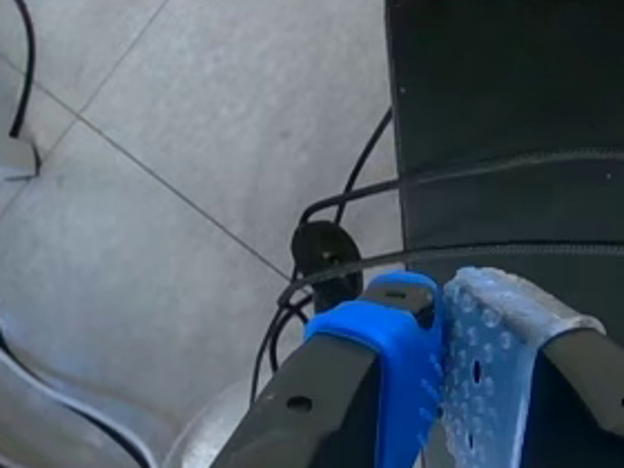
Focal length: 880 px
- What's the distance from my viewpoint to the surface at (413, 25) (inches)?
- Around 14.6 in.
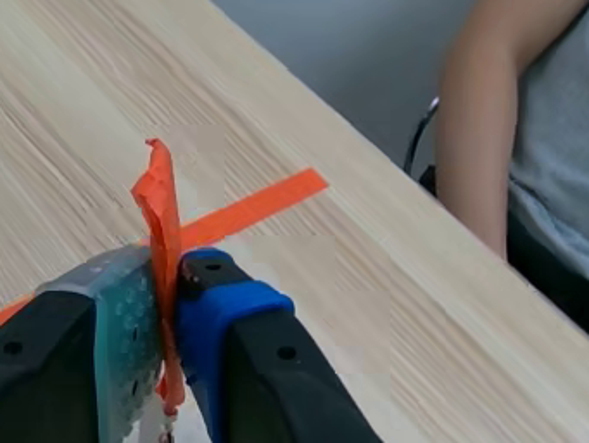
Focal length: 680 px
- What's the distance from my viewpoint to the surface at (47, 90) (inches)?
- Around 17.7 in.
